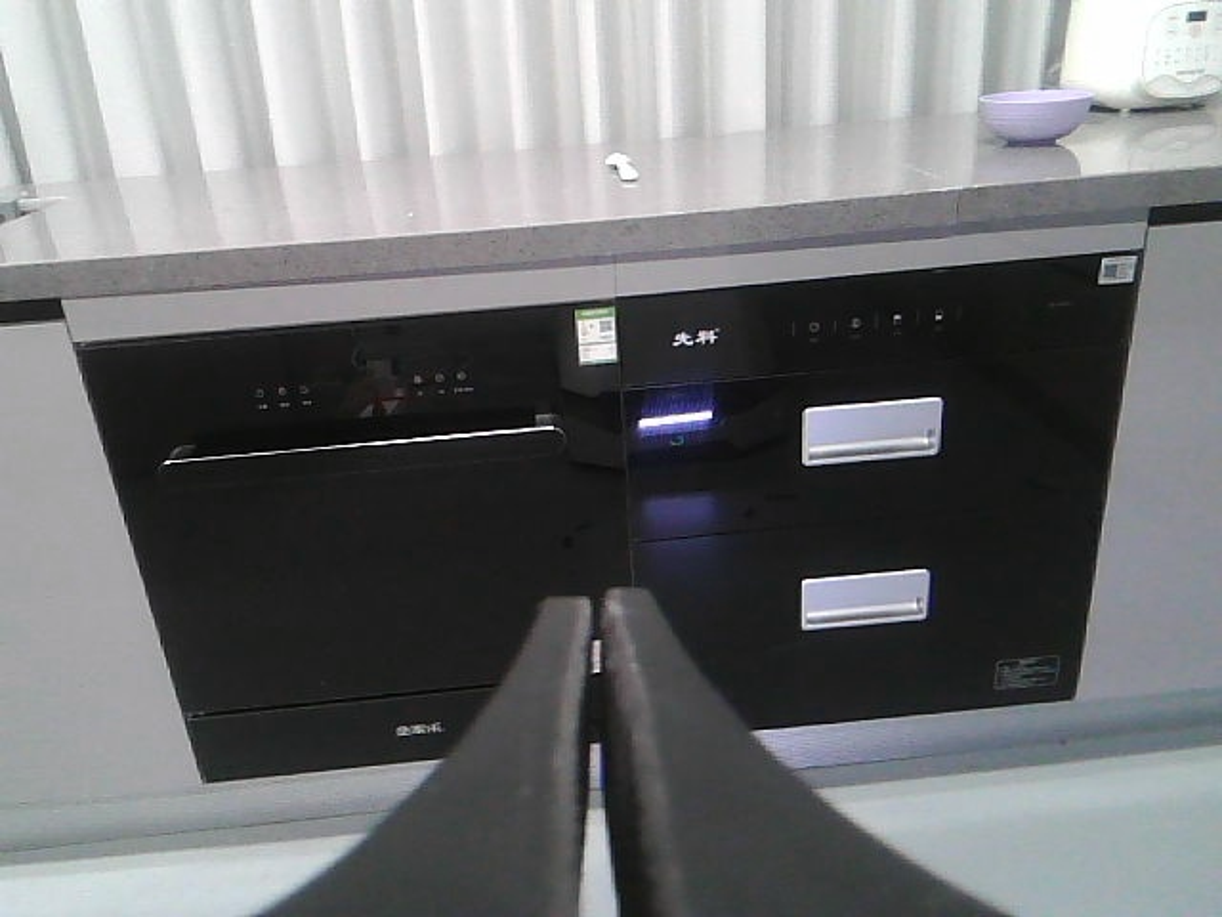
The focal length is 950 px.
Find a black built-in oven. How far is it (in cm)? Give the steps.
Location: (871, 457)
Edges: (630, 518), (1106, 475)
Apparent size = √((1106 − 630)² + (518 − 475)²) = 478 px
Actual size ≈ 58.4 cm
Depth = focal length × actual size ÷ apparent size = 950 × 58.4 ÷ 478 = 116.1 cm
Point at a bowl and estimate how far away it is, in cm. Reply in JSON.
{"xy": [1033, 115], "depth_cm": 117.4}
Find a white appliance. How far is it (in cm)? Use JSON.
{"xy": [1138, 52], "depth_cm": 137.3}
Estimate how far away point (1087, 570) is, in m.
1.225
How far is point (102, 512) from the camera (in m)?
1.095
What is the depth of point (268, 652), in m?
1.187
